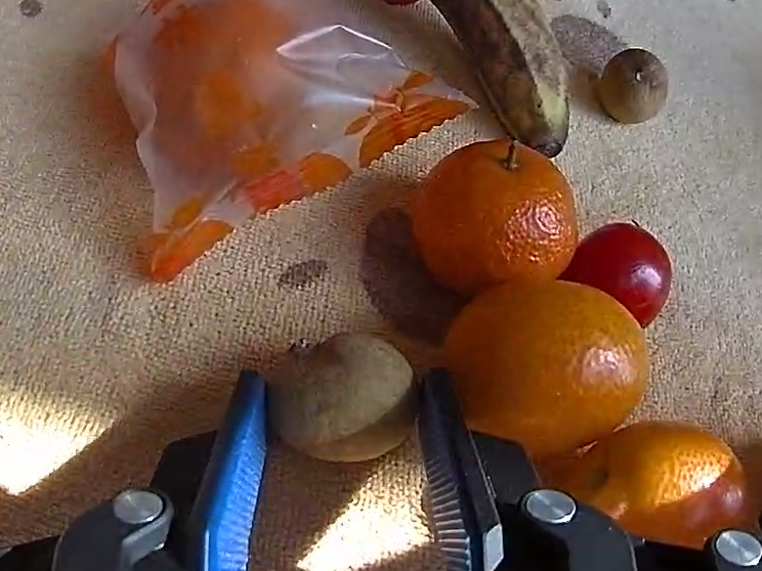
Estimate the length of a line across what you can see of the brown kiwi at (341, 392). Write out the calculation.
Actual size ≈ 2.5 cm
Opposite edges: (337, 335), (346, 463)
Size in the image = sqrt((346 - 337)^2 + (463 - 335)^2) = 128 px
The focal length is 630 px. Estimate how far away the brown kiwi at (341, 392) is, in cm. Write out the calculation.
Distance = focal length * actual size / size in the image = 630 * 2.5 / 128 = 12.3 cm
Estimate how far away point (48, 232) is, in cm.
14.5
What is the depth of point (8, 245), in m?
0.140
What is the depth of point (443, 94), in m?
0.139
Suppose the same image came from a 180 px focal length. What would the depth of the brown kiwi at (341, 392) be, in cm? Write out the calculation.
Distance = focal length * actual size / size in the image = 180 * 2.5 / 128 = 3.5 cm
